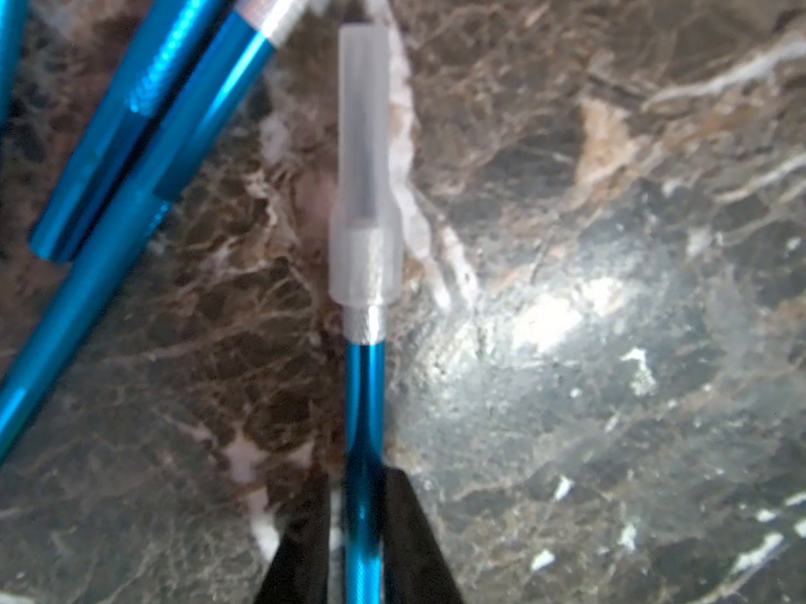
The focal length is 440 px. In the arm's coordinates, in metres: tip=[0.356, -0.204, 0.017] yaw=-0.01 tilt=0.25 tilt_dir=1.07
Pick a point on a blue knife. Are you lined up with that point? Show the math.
Blue knife: pixel (364, 406)
Going straight down, the gripper lands at: (355, 494)
Gap right in the picture ≈ 0.001 m
Gap up in the picture ≈ 0.022 m
Picture right, in the arm's axes = (cos(yaw), sin(yaw)) = (cos(-0.01), sin(-0.01)) = (1.000, -0.010)
Picture up, in the arm's axes = (-sin(yaw), cos(yaw)) = (0.010, 1.000)
Move = gap right * picture right + gap up * picture up = 0.001 * (1.000, -0.010) + 0.022 * (0.010, 1.000) = (0.001, 0.022) m
New position = tip + move = (0.356, -0.204) + (0.001, 0.022) = (0.357, -0.182) m
Distance to move = sqrt(0.001^2 + 0.022^2) = 0.022 m
Lined up (within 0.02 m)? 0.022 >= 0.02, so no
